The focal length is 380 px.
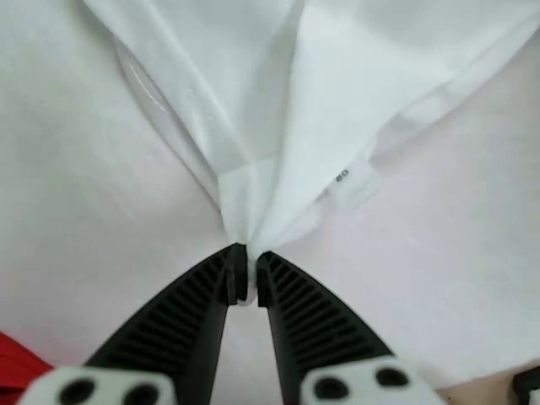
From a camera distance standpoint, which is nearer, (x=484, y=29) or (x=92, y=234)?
(x=484, y=29)

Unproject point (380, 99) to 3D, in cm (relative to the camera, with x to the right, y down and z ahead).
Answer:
(4.3, -4.0, 14.8)

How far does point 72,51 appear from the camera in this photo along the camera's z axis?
16.5cm

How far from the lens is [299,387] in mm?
74

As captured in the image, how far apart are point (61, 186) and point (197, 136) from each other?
0.243ft

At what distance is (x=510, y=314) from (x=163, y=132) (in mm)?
173

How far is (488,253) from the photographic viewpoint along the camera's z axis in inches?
6.41

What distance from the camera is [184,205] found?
17.7 cm

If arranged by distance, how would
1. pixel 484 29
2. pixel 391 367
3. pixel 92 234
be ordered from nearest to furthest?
1. pixel 391 367
2. pixel 484 29
3. pixel 92 234

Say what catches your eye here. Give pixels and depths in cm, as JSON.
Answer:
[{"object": "white shirt", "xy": [278, 110], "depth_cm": 15.8}]

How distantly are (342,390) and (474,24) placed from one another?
0.449 ft

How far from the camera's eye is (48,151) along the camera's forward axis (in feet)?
0.590

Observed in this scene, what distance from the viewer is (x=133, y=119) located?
0.557 feet

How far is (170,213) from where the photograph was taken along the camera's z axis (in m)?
0.180

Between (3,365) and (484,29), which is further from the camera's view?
(3,365)

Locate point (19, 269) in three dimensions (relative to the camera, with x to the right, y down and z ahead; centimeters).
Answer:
(-13.1, 3.5, 20.1)

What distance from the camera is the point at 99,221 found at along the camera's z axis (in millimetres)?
186

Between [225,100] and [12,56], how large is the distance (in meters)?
0.099
